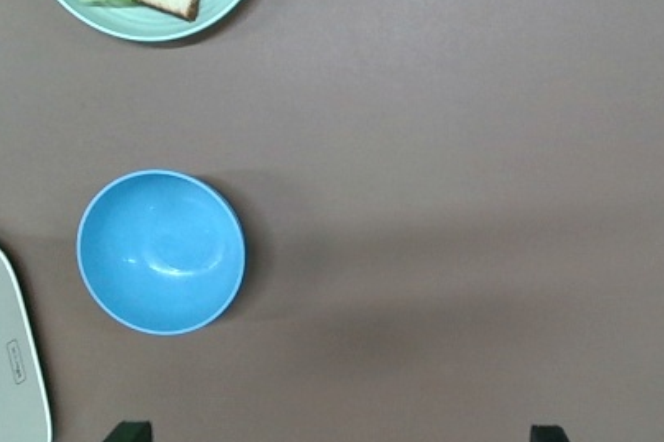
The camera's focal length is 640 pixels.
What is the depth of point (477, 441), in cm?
57.7
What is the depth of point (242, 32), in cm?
52.7
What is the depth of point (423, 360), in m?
0.567
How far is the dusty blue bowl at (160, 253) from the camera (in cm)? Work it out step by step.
Actual span ~ 13.3 cm
Edges: (76, 252), (245, 252)
Span in pixels = 245 - 76 = 169 px
Distance from the camera = focal length * actual span / span in pixels = 640 * 13.3 / 169 = 50.4 cm
